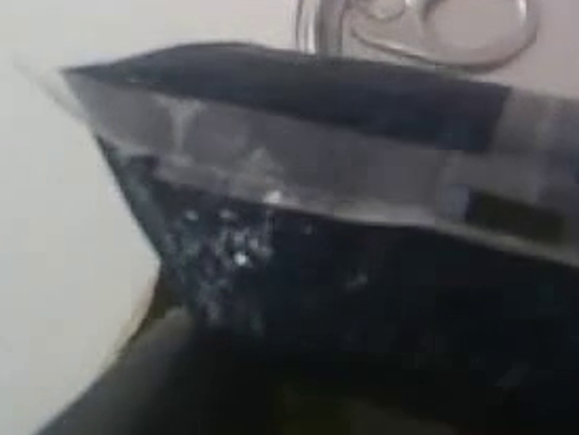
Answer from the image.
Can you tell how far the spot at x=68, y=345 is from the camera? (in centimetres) Somewhere near 46.4 cm.
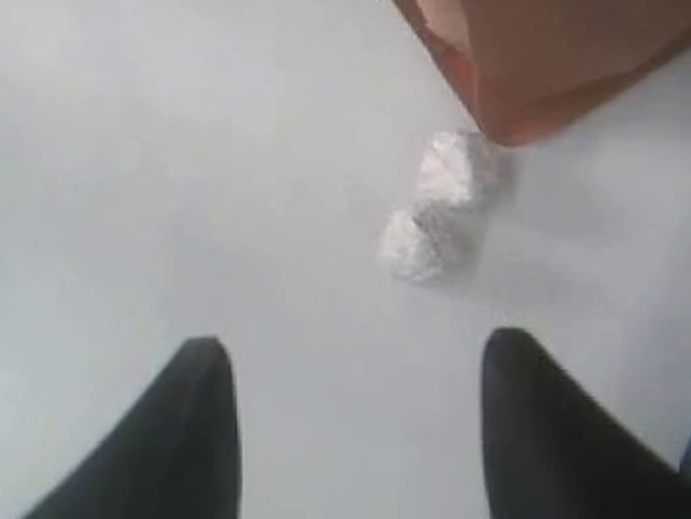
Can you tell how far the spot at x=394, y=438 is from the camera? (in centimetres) Somewhere near 22.7 cm.
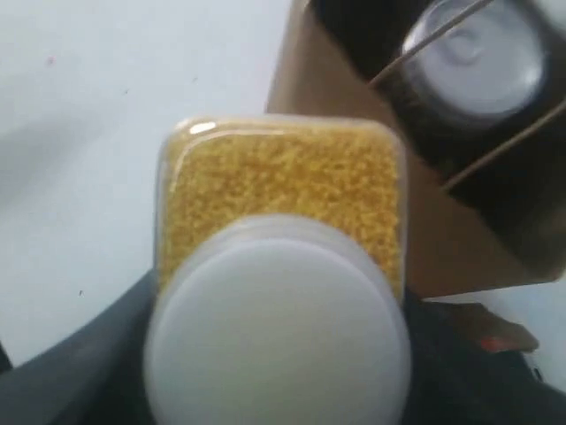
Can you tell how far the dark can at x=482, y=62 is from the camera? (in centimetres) Somewhere near 23.7 cm.
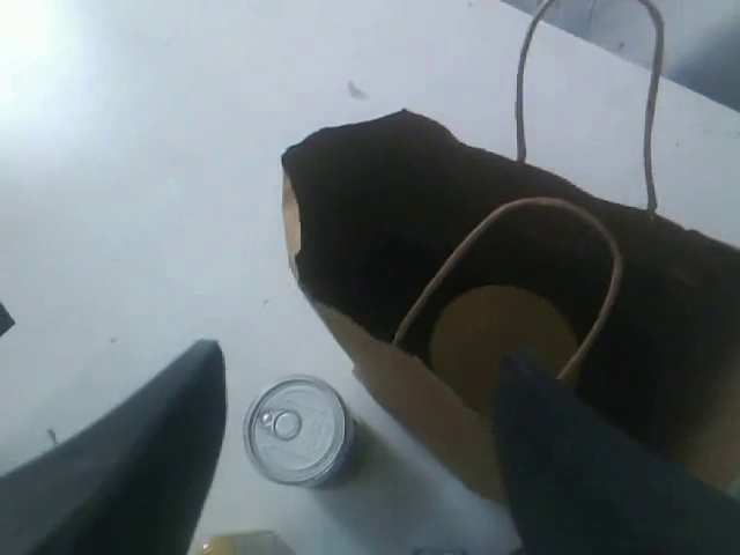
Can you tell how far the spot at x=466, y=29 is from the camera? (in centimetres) Somewhere near 70.4 cm.
